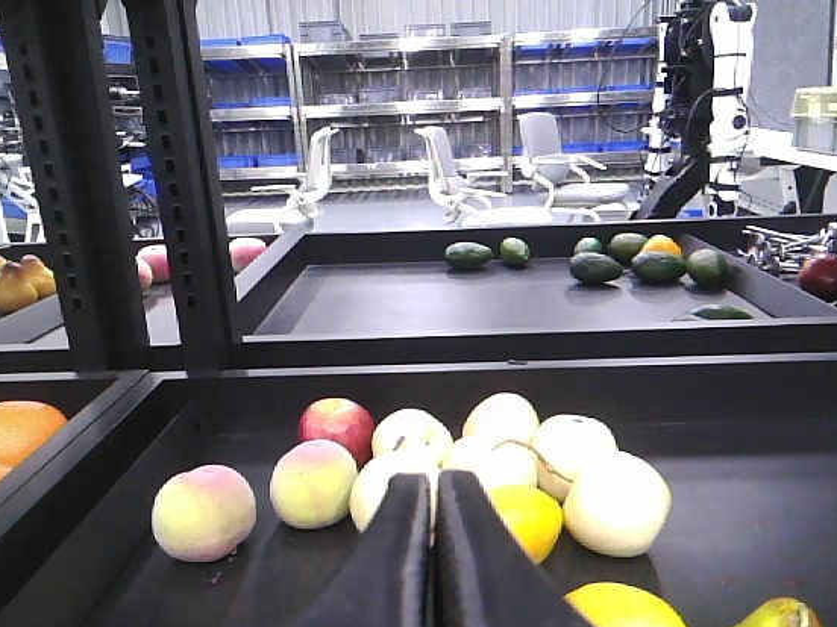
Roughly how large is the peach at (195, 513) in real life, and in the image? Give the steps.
Actual size ≈ 8.0 cm
Edges: (152, 513), (255, 513)
Size in pixels = 255 − 152 = 103 px
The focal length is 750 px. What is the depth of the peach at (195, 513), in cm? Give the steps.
Distance = focal length × actual size / size in pixels = 750 × 8.0 / 103 = 58.3 cm
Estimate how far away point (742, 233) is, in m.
1.542
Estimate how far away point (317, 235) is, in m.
1.589
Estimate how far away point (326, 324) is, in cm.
118.9
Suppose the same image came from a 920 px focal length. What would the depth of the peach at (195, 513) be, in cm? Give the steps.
Distance = focal length × actual size / size in pixels = 920 × 8.0 / 103 = 71.5 cm
